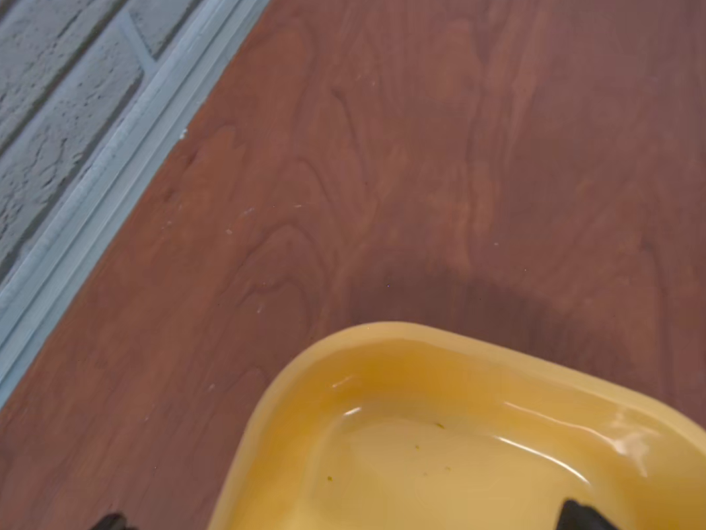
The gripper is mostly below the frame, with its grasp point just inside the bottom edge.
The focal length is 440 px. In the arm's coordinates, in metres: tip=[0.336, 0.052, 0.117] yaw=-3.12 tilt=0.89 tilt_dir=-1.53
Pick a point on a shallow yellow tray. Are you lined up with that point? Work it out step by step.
Shallow yellow tray: at (421, 443)
Spot straight below the gripper: (362, 494)
Gap right in the image ≈ 0.026 m
Gap up in the image ≈ 0.018 m
Image right, in the arm's axes = (cos(yaw), sin(yaw)) = (cos(-3.12), sin(-3.12)) = (-1.000, -0.022)
Image up, in the arm's axes = (-sin(yaw), cos(yaw)) = (0.022, -1.000)
Move = gap right · image right + gap up · image up = 0.026 · (-1.000, -0.022) + 0.018 · (0.022, -1.000) = (-0.026, -0.019) m
Target = tip + move = (0.336, 0.052) + (-0.026, -0.019) = (0.310, 0.033) m
Distance to move = √((-0.026)² + (-0.019)²) = 0.032 m
Lined up (within 0.02 m)? 0.032 ≥ 0.02, so no
